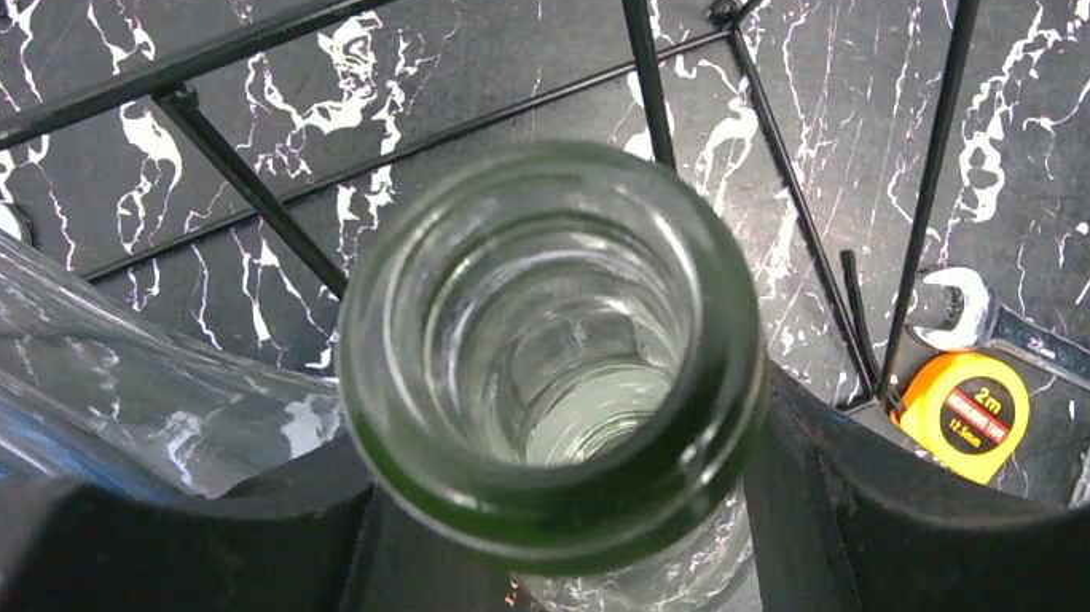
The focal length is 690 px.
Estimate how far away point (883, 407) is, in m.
0.35
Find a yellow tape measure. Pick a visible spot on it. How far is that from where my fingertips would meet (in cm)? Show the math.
Where the fingertips would meet: at (621, 360), depth ≈ 14.9 cm
Yellow tape measure: at (966, 399), depth ≈ 33.1 cm
Forward = object depth − fingertip depth = 33.1 − 14.9 = 18.2 cm
Right of the fingertips ≈ 16.3 cm
Down from the fingertips ≈ 4.1 cm
Total distance = √(forward² + right² + down²) = √(18.2² + 16.3² + 4.1²) = 24.8 cm
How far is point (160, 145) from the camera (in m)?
0.30
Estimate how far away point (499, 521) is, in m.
0.07
